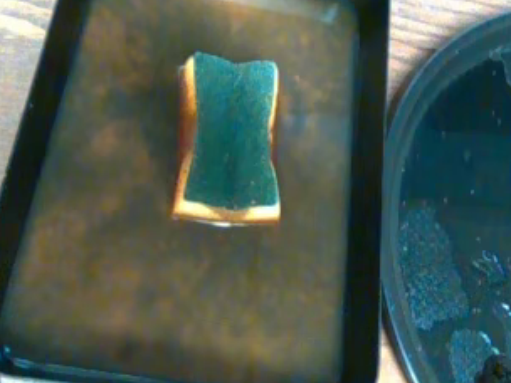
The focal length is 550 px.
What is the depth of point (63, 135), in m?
0.301
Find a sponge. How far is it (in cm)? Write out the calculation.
Pixel: (227, 178)
Opposite edges: (226, 224), (232, 65)
Size in the image = sqrt((232 - 226)^2 + (224 - 65)^2) = 159 px
Actual size ≈ 8.9 cm
Distance from the camera = focal length * actual size / size in the image = 550 * 8.9 / 159 = 30.8 cm
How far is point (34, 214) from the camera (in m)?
0.284
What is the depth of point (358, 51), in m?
0.350
